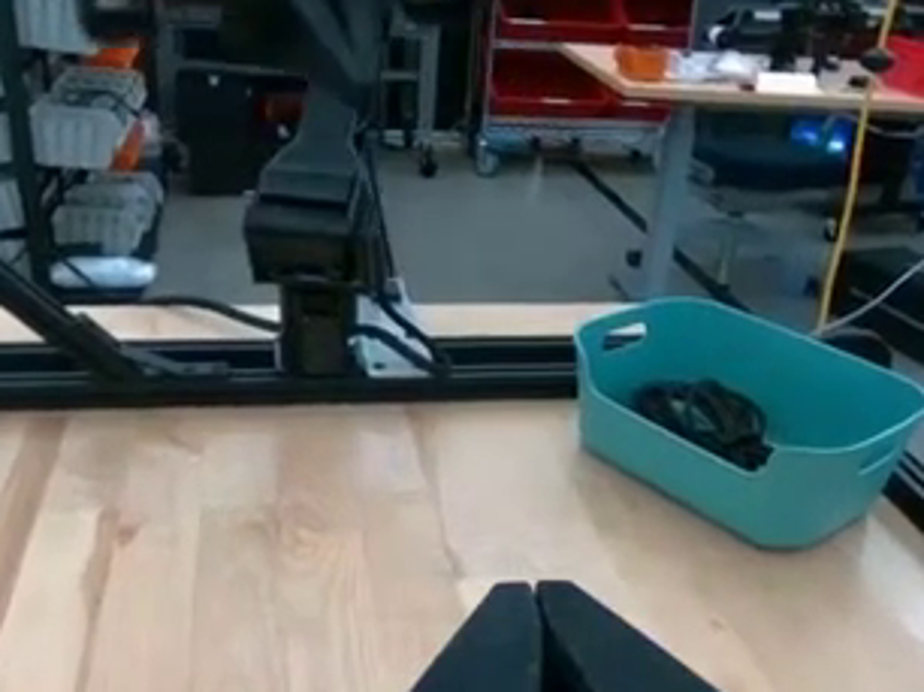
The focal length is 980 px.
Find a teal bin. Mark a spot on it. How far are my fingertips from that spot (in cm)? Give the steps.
Where the fingertips would meet: pixel (529, 619), depth ~ 10.9 cm
Teal bin: pixel (789, 478), depth ~ 53.6 cm
Forward = object depth - fingertip depth = 53.6 - 10.9 = 42.7 cm
Right of the fingertips ~ 18.5 cm
Down from the fingertips ~ -0.4 cm
Distance = sqrt(forward**2 + right**2 + down**2) = sqrt(42.7**2 + 18.5**2 + (-0.4)**2) = 46.5 cm
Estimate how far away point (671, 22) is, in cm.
411.8
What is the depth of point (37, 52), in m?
2.451
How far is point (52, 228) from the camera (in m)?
2.741
